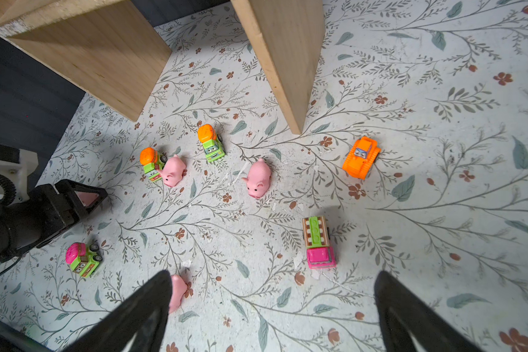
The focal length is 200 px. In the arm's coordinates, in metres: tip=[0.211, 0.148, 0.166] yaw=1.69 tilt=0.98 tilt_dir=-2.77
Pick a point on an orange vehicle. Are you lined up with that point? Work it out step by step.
Orange vehicle: pixel (362, 156)
Going straight down, the gripper lands at: (320, 276)
Gap right in the image ≈ 0.063 m
Gap up in the image ≈ 0.114 m
Image right, in the arm's axes = (cos(yaw), sin(yaw)) = (cos(1.69), sin(1.69)) = (-0.119, 0.993)
Image up, in the arm's axes = (-sin(yaw), cos(yaw)) = (-0.993, -0.119)
Move = gap right × image right + gap up × image up = 0.063 × (-0.119, 0.993) + 0.114 × (-0.993, -0.119) = (-0.121, 0.049) m
Target = tip + move = (0.211, 0.148) + (-0.121, 0.049) = (0.090, 0.197) m
Distance to move = √((-0.121)² + 0.049²) = 0.131 m
Lined up (within 0.02 m)? 0.131 ≥ 0.02, so no
